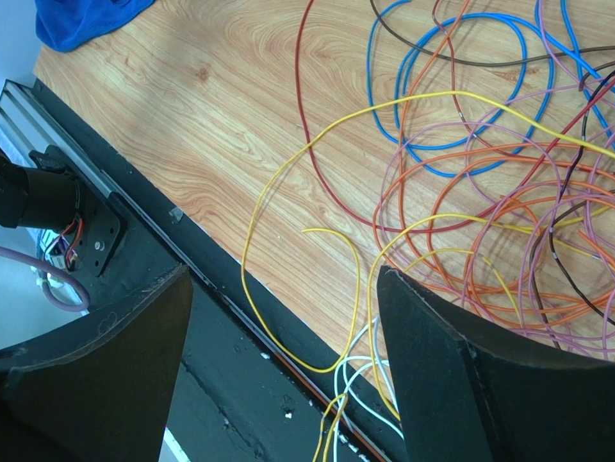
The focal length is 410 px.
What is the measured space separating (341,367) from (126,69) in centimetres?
38.9

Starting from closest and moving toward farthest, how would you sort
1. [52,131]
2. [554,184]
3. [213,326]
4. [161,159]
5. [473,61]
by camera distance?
[554,184]
[473,61]
[213,326]
[161,159]
[52,131]

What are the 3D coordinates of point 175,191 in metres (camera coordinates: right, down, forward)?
(-0.125, -0.037, 0.382)

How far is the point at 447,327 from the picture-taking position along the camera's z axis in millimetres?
89

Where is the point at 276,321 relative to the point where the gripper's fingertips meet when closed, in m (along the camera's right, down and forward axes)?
(-0.015, 0.053, 0.166)

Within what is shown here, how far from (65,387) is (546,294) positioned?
226 millimetres

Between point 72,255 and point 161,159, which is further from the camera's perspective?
point 72,255

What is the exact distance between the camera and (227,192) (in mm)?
349

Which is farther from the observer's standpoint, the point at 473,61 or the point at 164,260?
the point at 164,260

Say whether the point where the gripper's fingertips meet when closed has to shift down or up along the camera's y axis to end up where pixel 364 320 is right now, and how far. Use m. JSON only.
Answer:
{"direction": "down", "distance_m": 0.042}

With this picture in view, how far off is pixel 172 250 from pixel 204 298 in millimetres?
66

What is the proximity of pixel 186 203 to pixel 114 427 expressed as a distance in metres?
0.31

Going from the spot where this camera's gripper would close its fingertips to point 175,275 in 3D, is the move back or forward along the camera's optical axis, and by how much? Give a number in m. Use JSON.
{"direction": "back", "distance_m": 0.020}

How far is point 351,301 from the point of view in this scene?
0.919 ft

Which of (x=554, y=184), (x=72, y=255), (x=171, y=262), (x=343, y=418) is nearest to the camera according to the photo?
(x=554, y=184)

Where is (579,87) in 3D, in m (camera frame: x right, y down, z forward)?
(0.132, -0.070, 0.207)

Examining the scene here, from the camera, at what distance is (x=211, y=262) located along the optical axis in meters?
0.37

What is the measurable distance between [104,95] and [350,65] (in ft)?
1.03

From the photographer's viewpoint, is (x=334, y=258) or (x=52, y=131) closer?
(x=334, y=258)

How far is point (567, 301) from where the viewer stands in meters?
0.22

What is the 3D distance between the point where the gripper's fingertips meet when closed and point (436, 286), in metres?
0.13

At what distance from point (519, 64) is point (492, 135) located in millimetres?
43

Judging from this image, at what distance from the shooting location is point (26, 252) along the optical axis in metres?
0.51

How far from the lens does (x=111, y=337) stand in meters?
0.08

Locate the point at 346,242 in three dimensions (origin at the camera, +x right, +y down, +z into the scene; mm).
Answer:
(27, 8, 285)

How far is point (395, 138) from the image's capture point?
27.6 cm

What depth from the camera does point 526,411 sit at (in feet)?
0.19
